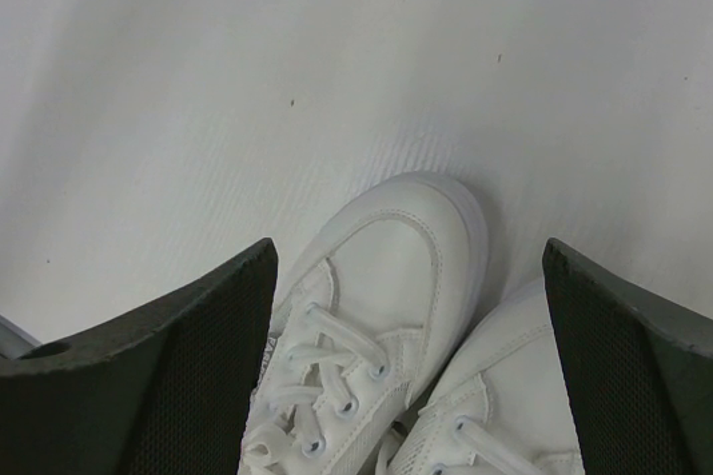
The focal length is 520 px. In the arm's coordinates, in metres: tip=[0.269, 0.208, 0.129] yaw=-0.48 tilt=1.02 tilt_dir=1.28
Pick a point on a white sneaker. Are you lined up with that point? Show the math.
White sneaker: pixel (373, 311)
Spot straight below the gripper: (462, 249)
Error right in the image ≈ -0.036 m
Error up in the image ≈ -0.027 m
Image right, in the arm's axes = (cos(yaw), sin(yaw)) = (cos(-0.48), sin(-0.48)) = (0.887, -0.462)
Image up, in the arm's axes = (-sin(yaw), cos(yaw)) = (0.462, 0.887)
Move = error right × image right + error up × image up = -0.036 × (0.887, -0.462) + (-0.027) × (0.462, 0.887) = (-0.044, -0.007) m
New position = tip + move = (0.269, 0.208) + (-0.044, -0.007) = (0.225, 0.201) m
Distance to move = √((-0.044)² + (-0.007)²) = 0.045 m
Lined up (within 0.02 m)? 0.045 ≥ 0.02, so no
